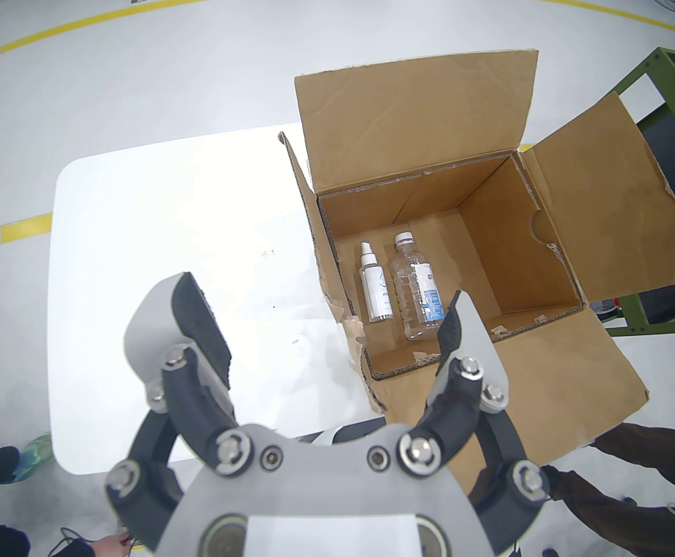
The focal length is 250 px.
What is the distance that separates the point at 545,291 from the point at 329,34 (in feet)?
5.981

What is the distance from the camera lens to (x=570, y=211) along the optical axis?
309 mm

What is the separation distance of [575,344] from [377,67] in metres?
0.379

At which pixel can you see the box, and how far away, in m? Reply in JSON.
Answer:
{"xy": [528, 368], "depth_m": 0.266}

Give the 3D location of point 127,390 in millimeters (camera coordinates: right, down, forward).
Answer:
(-334, 183, 401)

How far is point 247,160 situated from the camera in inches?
19.79

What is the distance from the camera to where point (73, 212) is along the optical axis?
1.505 feet

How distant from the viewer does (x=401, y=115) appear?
0.932 ft

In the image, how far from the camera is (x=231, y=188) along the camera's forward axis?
48.8cm

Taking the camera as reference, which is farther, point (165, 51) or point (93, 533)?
point (165, 51)

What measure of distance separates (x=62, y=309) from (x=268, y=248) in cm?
38.5

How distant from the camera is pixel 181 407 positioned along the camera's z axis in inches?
2.72

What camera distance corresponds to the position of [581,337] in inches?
11.06

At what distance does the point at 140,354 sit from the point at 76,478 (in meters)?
1.378

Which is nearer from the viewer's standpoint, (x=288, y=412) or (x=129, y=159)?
(x=288, y=412)

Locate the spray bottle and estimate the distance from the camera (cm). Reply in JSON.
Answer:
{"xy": [375, 290], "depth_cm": 41.5}

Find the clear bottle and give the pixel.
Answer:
(416, 296)

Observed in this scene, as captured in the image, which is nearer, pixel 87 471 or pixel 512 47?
pixel 87 471

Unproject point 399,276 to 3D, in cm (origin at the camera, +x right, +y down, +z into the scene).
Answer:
(11.8, -0.7, 41.9)

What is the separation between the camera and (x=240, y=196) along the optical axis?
19.09 inches
